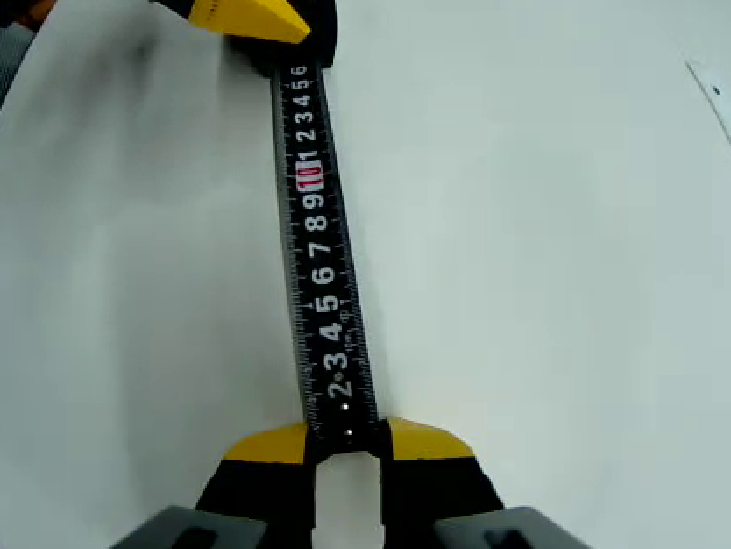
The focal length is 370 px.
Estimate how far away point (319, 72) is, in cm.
15.5
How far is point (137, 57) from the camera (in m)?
0.19
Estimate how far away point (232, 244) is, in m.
0.15
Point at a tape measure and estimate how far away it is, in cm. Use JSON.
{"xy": [330, 339], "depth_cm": 12.3}
